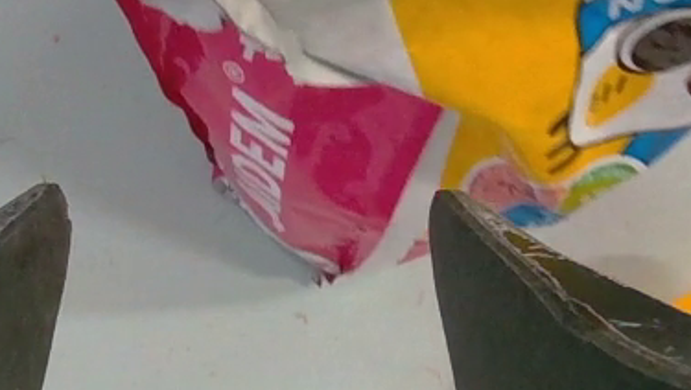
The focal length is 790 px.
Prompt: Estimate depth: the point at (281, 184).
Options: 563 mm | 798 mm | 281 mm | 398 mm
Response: 281 mm

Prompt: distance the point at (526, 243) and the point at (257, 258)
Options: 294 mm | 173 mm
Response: 294 mm

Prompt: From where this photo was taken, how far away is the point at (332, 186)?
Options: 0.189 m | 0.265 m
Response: 0.265 m

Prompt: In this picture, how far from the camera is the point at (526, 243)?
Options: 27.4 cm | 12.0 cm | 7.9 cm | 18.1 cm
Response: 12.0 cm

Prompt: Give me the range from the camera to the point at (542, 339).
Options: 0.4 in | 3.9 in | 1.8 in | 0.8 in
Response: 3.9 in

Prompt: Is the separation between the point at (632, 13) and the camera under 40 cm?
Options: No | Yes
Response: Yes

